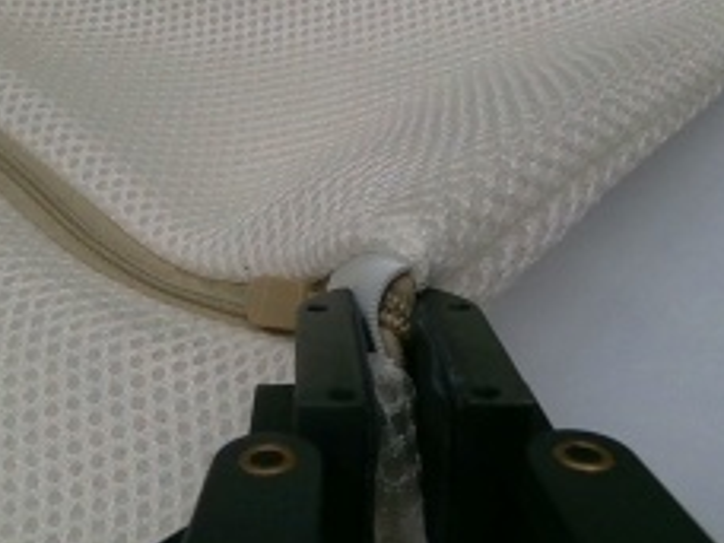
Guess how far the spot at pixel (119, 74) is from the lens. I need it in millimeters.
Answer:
Around 199 mm.
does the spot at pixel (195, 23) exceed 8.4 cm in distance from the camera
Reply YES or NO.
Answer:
YES.
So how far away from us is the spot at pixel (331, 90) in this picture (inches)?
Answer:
Around 7.6 in.
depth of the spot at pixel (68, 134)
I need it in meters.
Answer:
Around 0.177 m.
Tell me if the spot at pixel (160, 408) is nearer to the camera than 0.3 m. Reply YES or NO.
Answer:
YES.
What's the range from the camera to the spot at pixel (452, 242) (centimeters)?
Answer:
Around 13.4 cm.
